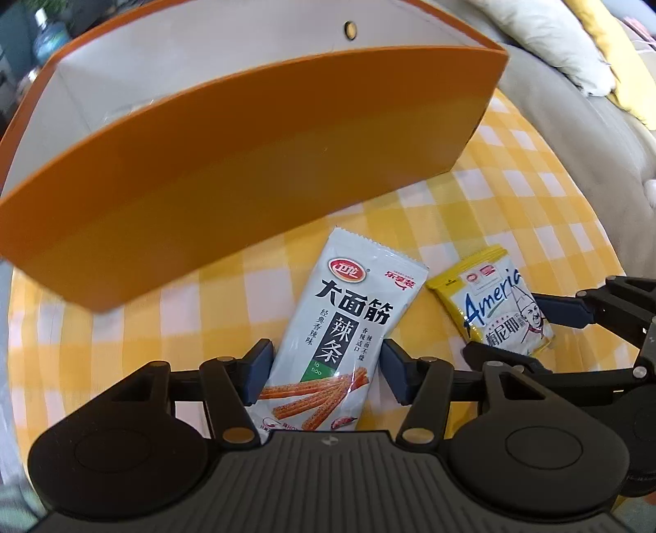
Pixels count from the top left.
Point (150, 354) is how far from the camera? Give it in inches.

It's about 6.1 in away.

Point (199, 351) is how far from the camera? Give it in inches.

It's about 6.2 in away.

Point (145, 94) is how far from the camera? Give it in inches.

It's about 8.9 in away.

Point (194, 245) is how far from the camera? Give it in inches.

It's about 6.1 in away.

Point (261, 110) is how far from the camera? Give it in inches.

It's about 4.1 in away.

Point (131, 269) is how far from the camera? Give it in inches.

It's about 5.6 in away.

